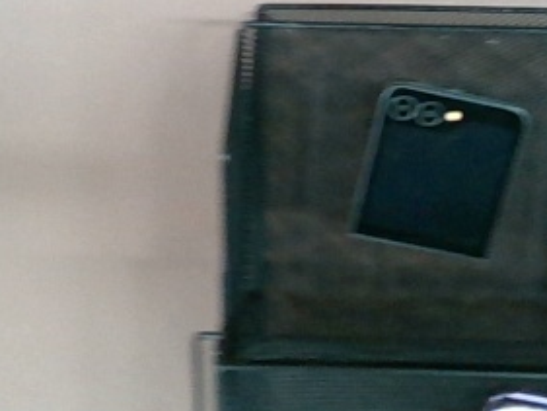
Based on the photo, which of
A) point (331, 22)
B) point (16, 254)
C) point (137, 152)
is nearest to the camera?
point (331, 22)

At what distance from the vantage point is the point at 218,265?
1.615ft

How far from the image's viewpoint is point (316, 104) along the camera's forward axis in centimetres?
44.5

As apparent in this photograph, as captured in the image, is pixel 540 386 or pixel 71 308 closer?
pixel 540 386

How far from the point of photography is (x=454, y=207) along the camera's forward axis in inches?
14.97

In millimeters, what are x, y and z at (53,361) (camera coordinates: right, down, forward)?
(-152, 107, 527)

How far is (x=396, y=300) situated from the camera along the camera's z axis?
1.613 feet

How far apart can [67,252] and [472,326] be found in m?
0.268

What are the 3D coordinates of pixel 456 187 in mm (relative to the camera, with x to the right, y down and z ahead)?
(91, -9, 376)

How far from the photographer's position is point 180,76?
1.462 feet

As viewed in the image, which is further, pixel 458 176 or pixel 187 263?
pixel 187 263

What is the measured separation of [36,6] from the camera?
434 mm

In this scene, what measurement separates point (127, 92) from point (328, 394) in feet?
0.792

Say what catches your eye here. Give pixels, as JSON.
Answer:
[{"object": "black mesh basket", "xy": [497, 34]}]

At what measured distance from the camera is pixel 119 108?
1.493 feet

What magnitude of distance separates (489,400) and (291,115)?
191 mm

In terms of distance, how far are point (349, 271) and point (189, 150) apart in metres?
0.127

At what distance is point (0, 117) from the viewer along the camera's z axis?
1.514 ft
